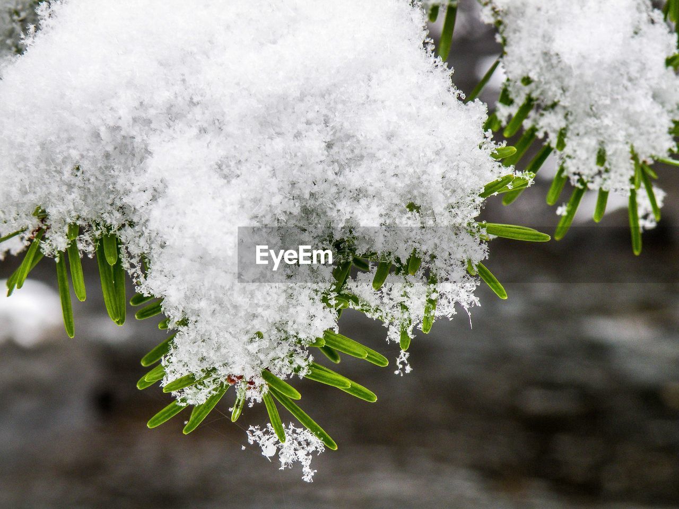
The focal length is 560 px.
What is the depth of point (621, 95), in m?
0.132
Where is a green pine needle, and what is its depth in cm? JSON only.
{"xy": [64, 295], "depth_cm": 11.5}
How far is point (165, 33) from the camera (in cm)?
11.0
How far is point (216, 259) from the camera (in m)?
0.096
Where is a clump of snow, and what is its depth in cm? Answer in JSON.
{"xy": [288, 448], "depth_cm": 11.0}
